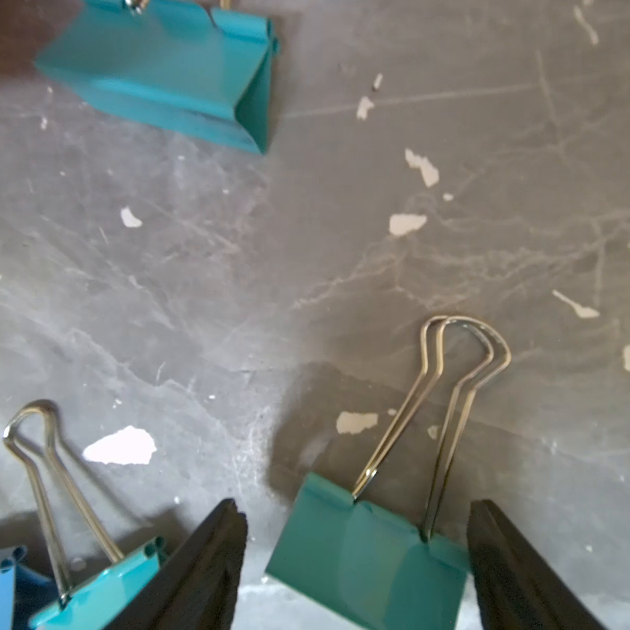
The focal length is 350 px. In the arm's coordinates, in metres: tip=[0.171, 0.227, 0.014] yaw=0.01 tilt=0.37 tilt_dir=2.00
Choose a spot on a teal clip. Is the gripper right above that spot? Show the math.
Teal clip: pixel (369, 561)
Spot straight below the gripper: (352, 516)
Gap right in the image ≈ 0.006 m
Gap up in the image ≈ -0.009 m
Image right, in the arm's axes = (cos(yaw), sin(yaw)) = (cos(0.01), sin(0.01)) = (1.000, 0.010)
Image up, in the arm's axes = (-sin(yaw), cos(yaw)) = (-0.010, 1.000)
Move = gap right · image right + gap up · image up = 0.006 · (1.000, 0.010) + (-0.009) · (-0.010, 1.000) = (0.006, -0.009) m
New position = tip + move = (0.171, 0.227) + (0.006, -0.009) = (0.177, 0.218) m
Length of the move = √(0.006² + (-0.009)²) = 0.011 m
Lined up (within 0.02 m)? 0.011 < 0.02, so yes
